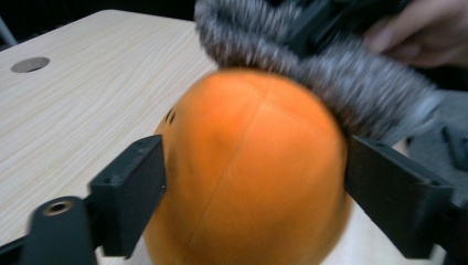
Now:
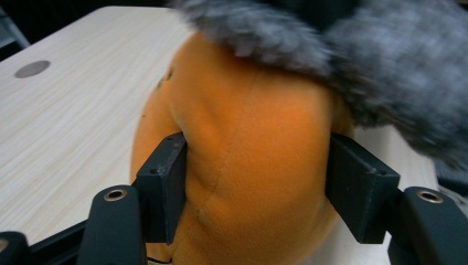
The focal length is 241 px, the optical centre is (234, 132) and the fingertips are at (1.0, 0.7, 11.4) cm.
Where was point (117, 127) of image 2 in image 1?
[122, 131]
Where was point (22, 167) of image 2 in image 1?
[23, 163]
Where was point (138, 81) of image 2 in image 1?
[142, 87]
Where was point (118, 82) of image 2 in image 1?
[122, 86]
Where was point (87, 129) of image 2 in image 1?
[92, 130]
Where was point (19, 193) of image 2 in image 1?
[20, 190]
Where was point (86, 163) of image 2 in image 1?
[91, 164]
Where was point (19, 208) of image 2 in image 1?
[21, 204]
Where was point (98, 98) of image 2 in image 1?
[102, 101]
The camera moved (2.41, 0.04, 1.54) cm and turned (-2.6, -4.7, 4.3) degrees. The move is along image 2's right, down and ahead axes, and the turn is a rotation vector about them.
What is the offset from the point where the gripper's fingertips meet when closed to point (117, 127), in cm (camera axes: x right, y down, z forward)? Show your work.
Same point in image 1: (122, 131)
Lens distortion: small
With the camera's turn undone = (122, 131) rotated by (2.6, 4.7, -4.3) degrees = (145, 128)
Parallax in x = 145 − 117 = 28 px
Pixels from centre = 145 − 234 = -89 px
Depth = (focal length × move right − pixels from centre × move ahead) / parallax = (241 × 2.41 − (-89) × 1.54) / 28 = (580.81 − (-137.06)) / 28 = 717.87 / 28 = 25.6 cm
Right of the camera = (x − centre x) × depth / focal length = (117 − 234) × 25.6 / 241 = -12.4 cm
Down from the camera = (y − centre y) × depth / focal length = (127 − 132) × 25.6 / 241 = -0.5 cm
Offset = (right, down, depth) − fingertips = (-12.4, -0.5, 25.6) − (1.0, 0.7, 11.4) = (-13.4, -1.2, 14.2) cm
Between the fingers? no
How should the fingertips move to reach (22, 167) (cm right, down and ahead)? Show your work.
Same point in image 1: (23, 163)
Lens distortion: small
With the camera's turn undone = (23, 163) rotated by (2.6, 4.7, -4.3) degrees = (59, 164)
Parallax in x = 59 − 22 = 37 px
Pixels from centre = 59 − 234 = -175 px
Depth = (focal length × move right − pixels from centre × move ahead) / parallax = (241 × 2.41 − (-175) × 1.54) / 37 = (580.81 − (-269.5)) / 37 = 850.31 / 37 = 23.0 cm
Right of the camera ≈ -20.5 cm
Down from the camera ≈ 3.3 cm
Offset = (right, down, depth) − fingertips = (-20.5, 3.3, 23.0) − (1.0, 0.7, 11.4) = (-21.5, 2.6, 11.6) cm
Between the fingers? no
